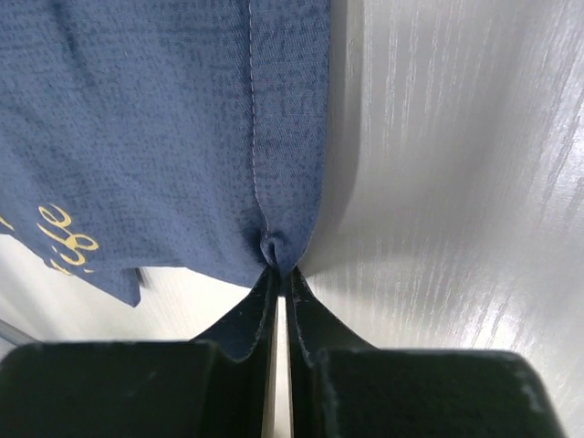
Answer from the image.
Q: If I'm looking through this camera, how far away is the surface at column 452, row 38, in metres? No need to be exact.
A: 0.07 metres
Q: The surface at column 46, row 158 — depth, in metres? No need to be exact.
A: 0.15 metres
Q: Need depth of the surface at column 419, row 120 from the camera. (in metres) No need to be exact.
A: 0.08 metres
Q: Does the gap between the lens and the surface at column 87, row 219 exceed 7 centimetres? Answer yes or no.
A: Yes
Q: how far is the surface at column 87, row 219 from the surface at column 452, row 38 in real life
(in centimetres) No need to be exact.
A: 16 centimetres
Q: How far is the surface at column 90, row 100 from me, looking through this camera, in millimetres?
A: 126 millimetres
